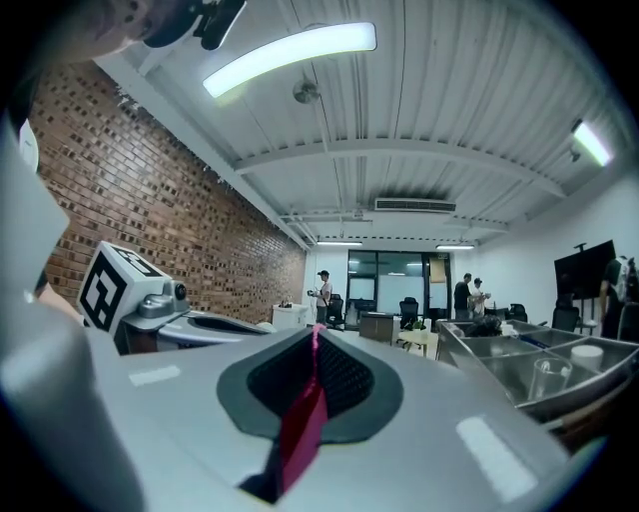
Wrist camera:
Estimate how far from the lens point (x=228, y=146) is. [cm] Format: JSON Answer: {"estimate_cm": 202.5}
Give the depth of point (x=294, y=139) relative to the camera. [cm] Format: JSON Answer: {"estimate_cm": 191.2}
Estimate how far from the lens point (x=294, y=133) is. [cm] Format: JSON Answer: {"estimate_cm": 182.0}
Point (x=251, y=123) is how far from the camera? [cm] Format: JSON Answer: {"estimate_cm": 167.1}
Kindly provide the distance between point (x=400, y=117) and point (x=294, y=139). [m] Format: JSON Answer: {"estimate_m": 1.431}
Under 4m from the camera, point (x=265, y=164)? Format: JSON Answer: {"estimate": true}
